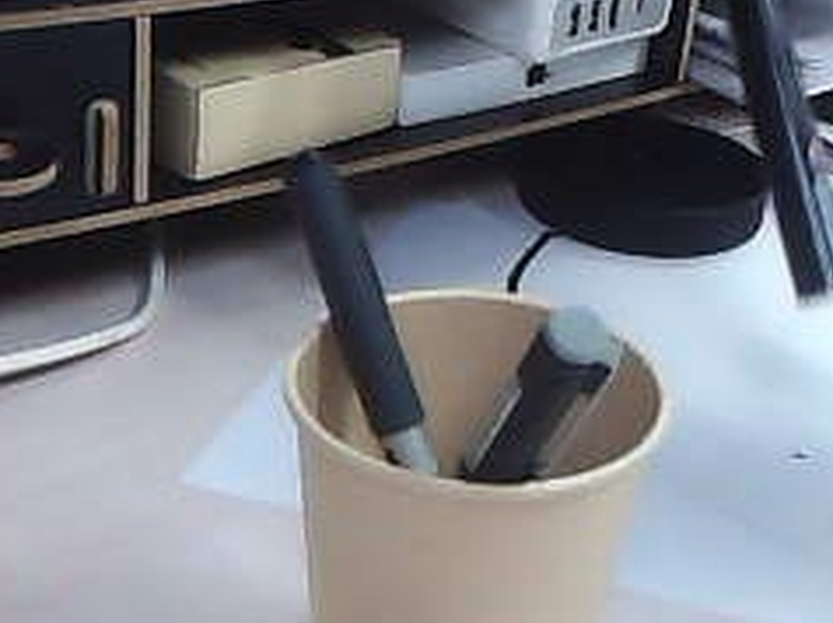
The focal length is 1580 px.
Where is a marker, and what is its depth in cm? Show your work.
Pixel: (348, 271)
Opposite edges: (305, 152), (410, 467)
Size in pixels = √((410 - 305)² + (467 - 152)²) = 332 px
True size ≈ 6.2 cm
Depth = focal length · true size / size in pixels = 1580 · 6.2 / 332 = 29.5 cm
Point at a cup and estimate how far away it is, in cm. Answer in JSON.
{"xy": [456, 593], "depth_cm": 29.4}
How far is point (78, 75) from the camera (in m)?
0.445
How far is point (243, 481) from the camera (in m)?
0.425
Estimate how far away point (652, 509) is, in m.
0.435
